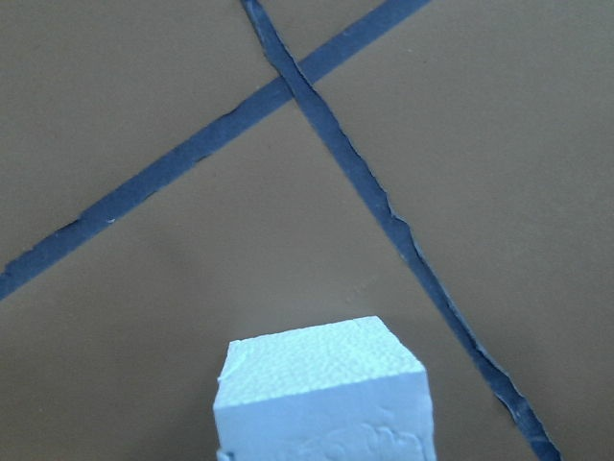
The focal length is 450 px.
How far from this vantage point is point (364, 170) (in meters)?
0.174

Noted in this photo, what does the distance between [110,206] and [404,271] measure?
11.6 cm

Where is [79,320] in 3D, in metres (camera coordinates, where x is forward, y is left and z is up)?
(0.170, 0.087, -0.033)

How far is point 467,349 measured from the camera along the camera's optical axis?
0.181 m

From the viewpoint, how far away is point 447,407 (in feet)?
0.599

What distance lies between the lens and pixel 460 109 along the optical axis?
0.176 metres

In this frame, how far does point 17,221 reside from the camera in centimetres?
16.6

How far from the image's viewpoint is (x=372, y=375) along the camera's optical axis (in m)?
0.121

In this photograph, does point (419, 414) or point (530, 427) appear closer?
point (419, 414)

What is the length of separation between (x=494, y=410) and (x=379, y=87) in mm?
139

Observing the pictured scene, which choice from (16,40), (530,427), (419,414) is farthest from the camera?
(530,427)

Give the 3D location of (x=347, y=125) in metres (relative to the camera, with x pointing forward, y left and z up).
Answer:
(0.173, -0.016, 0.042)

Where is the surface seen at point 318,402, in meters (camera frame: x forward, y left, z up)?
(0.118, -0.003, -0.045)

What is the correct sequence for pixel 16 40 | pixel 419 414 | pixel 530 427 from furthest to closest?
pixel 530 427
pixel 16 40
pixel 419 414

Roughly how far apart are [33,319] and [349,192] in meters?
0.130

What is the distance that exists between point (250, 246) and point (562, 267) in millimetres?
127

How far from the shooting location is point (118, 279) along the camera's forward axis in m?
0.171

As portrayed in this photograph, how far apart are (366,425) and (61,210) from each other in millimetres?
132

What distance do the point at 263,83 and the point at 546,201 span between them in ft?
0.402

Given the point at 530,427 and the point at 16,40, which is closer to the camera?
the point at 16,40

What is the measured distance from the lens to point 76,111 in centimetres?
16.6

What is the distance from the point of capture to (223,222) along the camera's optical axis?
0.172 metres
